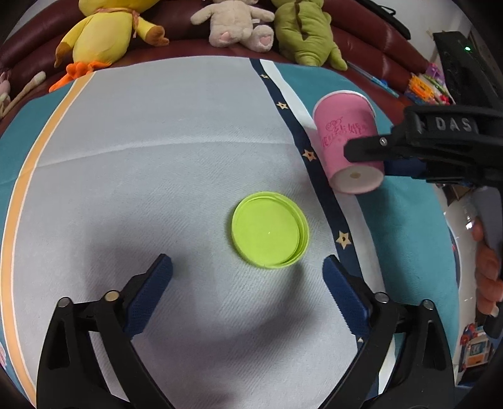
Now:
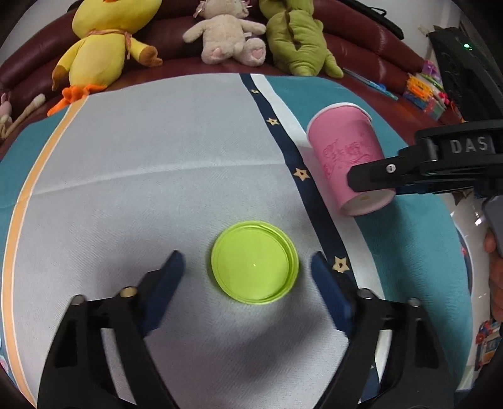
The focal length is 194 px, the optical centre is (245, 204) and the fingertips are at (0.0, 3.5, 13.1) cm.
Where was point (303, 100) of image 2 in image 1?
[309, 88]
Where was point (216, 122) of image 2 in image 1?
[228, 102]
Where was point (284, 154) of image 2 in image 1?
[293, 135]
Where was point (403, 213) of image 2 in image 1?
[397, 199]
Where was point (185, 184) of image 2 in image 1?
[200, 157]
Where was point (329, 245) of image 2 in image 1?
[334, 220]
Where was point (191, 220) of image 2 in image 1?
[209, 190]
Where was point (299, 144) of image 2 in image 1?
[306, 127]
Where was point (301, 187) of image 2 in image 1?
[309, 166]
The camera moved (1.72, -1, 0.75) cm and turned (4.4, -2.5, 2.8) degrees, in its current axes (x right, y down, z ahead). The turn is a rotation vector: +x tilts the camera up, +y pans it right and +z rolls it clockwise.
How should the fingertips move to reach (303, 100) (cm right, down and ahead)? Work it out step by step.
Same point in image 1: (309, 88)
Lens distortion: too large to triangulate
Estimated depth ≈ 26.9 cm
Right of the camera ≈ 9.3 cm
Down from the camera ≈ -16.9 cm
From the fingertips = (right, down, depth) − fingertips = (9.3, -16.9, 26.9) − (0.0, 3.5, 13.1) = (9.3, -20.4, 13.8) cm
Between the fingers? no
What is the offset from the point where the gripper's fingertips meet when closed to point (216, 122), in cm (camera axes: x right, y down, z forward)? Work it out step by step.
Same point in image 1: (228, 102)
Lens distortion: noticeable, but triangulation still works here
With the camera's turn undone = (228, 102) rotated by (-4.4, 2.5, -2.8) degrees = (233, 121)
Shift in x = 233 − 216 = 17 px
Pixels from centre = 233 − 245 = -12 px
Depth = (focal length × move right − pixels from centre × move ahead) / shift = (194 × 1.72 − (-12) × 0.75) / 17 = (333.68 − (-9)) / 17 = 342.68 / 17 = 20.2 cm
Right of the camera ≈ -3.3 cm
Down from the camera ≈ -9.2 cm
From the fingertips = (right, down, depth) − fingertips = (-3.3, -9.2, 20.2) − (0.0, 3.5, 13.1) = (-3.3, -12.7, 7.1) cm
Between the fingers? no
